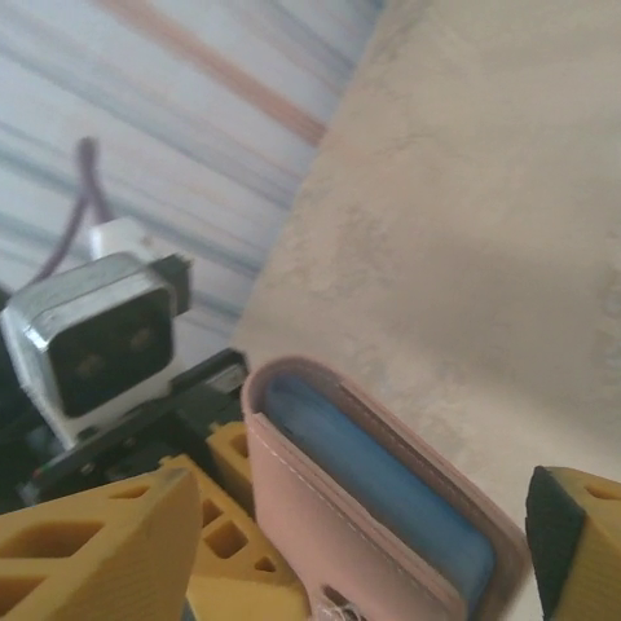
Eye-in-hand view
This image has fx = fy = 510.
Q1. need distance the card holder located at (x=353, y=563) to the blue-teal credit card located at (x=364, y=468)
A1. Best guess: 21 mm.

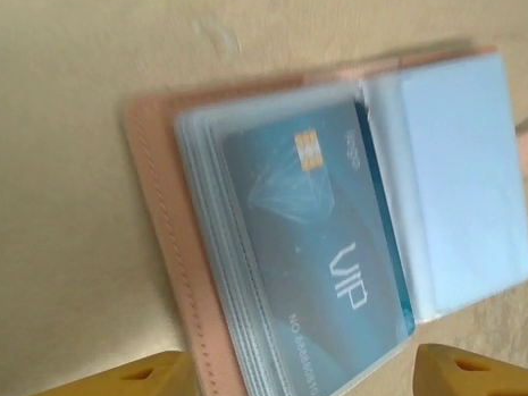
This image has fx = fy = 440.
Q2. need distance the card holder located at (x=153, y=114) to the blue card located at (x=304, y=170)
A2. Best guess: 46 mm.

